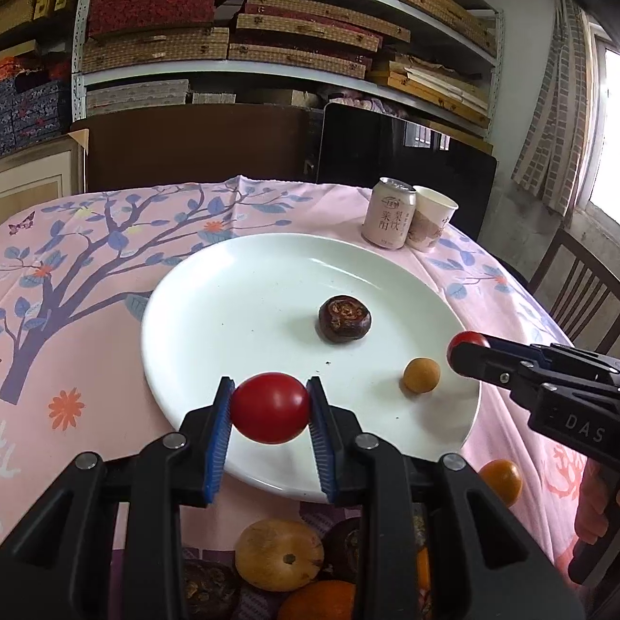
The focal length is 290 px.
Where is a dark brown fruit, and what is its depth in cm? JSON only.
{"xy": [343, 317], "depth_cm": 21.9}
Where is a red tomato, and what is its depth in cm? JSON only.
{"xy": [272, 403], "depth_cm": 10.0}
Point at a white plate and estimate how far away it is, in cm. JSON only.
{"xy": [234, 311], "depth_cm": 24.1}
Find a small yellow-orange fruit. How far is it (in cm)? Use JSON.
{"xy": [422, 371], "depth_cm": 18.3}
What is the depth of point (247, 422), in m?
0.100
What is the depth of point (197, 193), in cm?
42.8
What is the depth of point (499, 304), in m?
0.294
